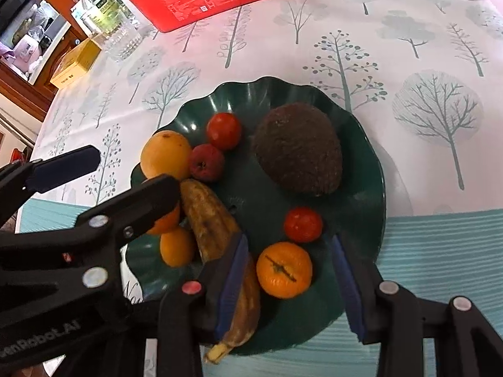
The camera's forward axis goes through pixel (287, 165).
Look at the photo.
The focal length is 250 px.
(1) Measured from the camera, what are the coordinates of the spotted banana along x right, y down, z forward? Please use mm.
Solution: (-55, 35, 178)
(2) Report x, y, z in mm for the brown avocado, relative to the camera, with axes x right, y down, z forward.
Solution: (6, -15, 166)
(3) Give the position of the red lychee in the camera frame (x right, y down, z forward), in mm.
Solution: (-70, -9, 208)
(4) Report the vector from the camera to the mandarin as three numbers in mm, with axes x right, y down, z forward.
Solution: (-3, 62, 155)
